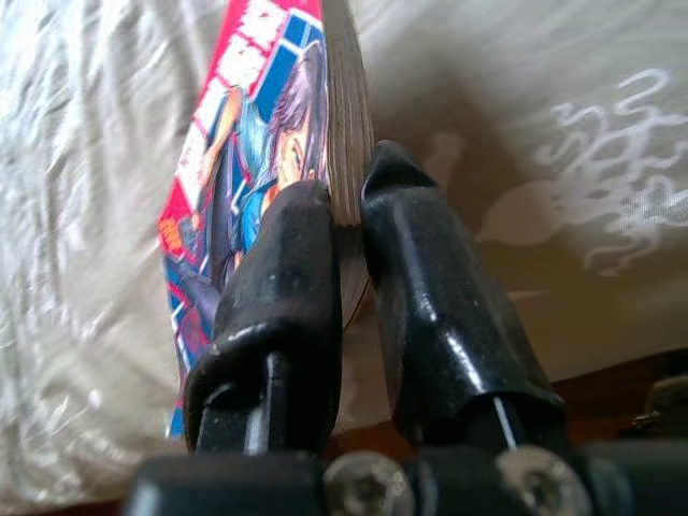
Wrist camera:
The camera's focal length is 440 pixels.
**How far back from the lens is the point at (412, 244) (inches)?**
2.6 inches.

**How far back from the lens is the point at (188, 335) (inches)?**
10.5 inches.

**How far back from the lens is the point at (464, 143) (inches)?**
6.5 inches.

